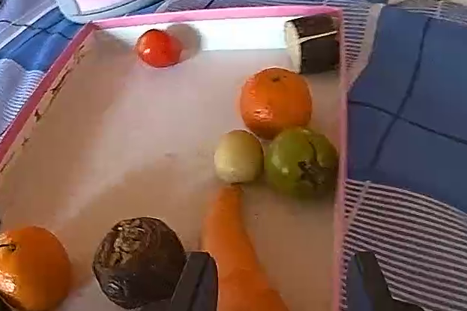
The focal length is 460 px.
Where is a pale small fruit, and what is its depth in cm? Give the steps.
Pixel: (239, 156)
Edge pixels: (239, 130), (239, 184)
Apparent size = 184 - 130 = 54 px
Real size: about 2.6 cm
Distance = focal length * real size / apparent size = 460 * 2.6 / 54 = 22.1 cm
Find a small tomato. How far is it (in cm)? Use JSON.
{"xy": [158, 47], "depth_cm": 29.5}
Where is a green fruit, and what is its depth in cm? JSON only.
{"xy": [300, 163], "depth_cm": 19.8}
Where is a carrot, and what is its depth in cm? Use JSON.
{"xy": [250, 293], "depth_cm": 15.7}
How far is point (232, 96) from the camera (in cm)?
27.4
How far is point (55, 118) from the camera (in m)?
0.27
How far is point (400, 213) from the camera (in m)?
0.21
